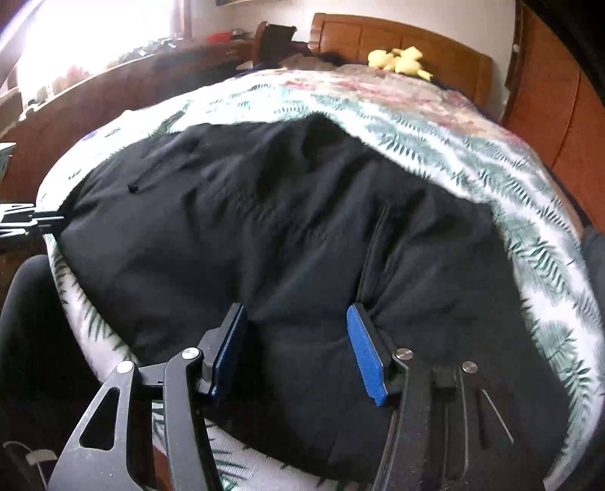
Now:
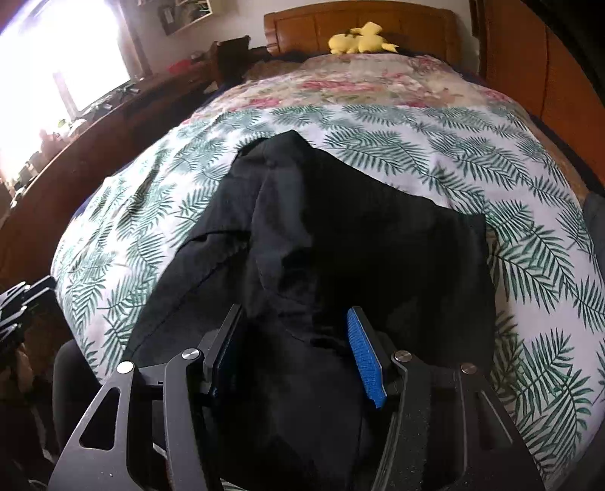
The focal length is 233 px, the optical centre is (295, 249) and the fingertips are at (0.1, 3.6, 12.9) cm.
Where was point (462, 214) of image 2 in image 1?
[480, 204]
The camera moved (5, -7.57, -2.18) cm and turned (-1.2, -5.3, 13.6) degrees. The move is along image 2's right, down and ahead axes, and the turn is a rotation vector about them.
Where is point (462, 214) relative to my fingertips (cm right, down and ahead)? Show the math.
Same point in image 1: (480, 204)
Lens distortion: too large to triangulate
Depth ≈ 22.0 cm
Right of the camera ≈ 19.7 cm
Down from the camera ≈ -4.2 cm
Offset = (right, down, depth) − fingertips = (19.7, -4.2, 22.0) − (0.1, 3.6, 12.9) = (19.6, -7.8, 9.1) cm
Is that point where the fingertips would close? no
